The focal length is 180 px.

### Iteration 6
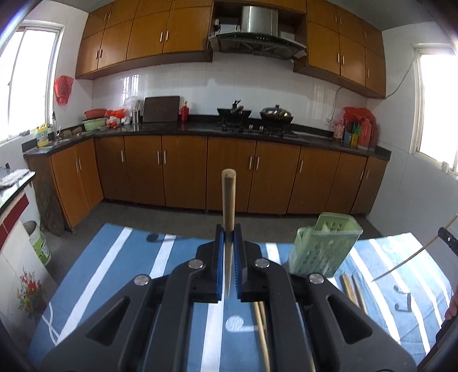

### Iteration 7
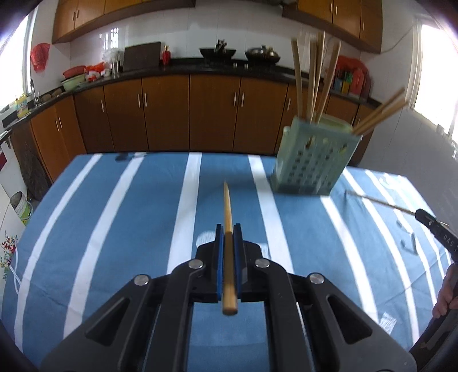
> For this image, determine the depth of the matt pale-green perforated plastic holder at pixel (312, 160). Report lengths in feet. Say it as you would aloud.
one foot
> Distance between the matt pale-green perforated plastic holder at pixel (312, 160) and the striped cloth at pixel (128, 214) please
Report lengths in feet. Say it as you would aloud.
one foot
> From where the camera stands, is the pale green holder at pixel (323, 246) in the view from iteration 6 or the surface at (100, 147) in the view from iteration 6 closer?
the pale green holder at pixel (323, 246) in the view from iteration 6
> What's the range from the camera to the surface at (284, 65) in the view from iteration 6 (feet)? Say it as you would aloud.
five feet
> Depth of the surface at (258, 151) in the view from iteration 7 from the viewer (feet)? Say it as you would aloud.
five feet
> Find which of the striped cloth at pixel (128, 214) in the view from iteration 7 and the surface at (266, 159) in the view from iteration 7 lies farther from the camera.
the surface at (266, 159) in the view from iteration 7
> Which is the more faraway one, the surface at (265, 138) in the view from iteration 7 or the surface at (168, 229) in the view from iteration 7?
the surface at (265, 138) in the view from iteration 7
